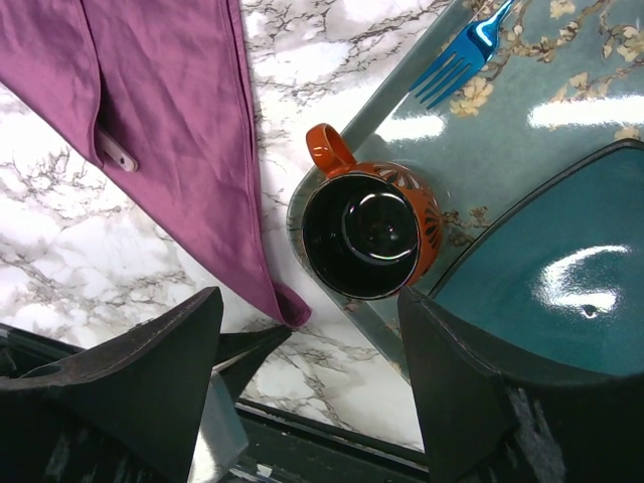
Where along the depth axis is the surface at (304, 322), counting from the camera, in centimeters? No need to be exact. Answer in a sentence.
The range from the camera to the surface at (304, 322) is 33 centimeters.
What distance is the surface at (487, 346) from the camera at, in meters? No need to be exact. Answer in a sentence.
Measured from the camera, the surface at (487, 346) is 0.09 meters away.
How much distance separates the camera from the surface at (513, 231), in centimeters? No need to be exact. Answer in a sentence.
The surface at (513, 231) has a depth from the camera of 22 centimeters.
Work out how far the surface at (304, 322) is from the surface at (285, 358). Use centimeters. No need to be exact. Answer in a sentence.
The vector from the surface at (304, 322) to the surface at (285, 358) has a length of 4 centimeters.
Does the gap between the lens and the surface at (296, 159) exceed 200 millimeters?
Yes.
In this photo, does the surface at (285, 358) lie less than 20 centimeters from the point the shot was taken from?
No.
